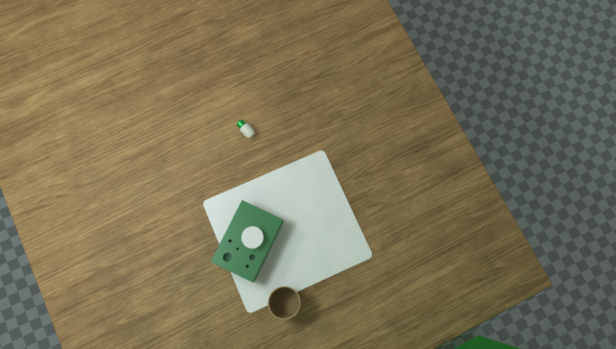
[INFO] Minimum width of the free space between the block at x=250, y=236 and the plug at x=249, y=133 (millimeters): 127
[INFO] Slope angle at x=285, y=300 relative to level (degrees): 0
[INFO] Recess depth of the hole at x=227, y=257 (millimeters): 13
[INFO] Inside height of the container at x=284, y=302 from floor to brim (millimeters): 53
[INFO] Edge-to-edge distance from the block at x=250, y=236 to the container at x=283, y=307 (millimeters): 38
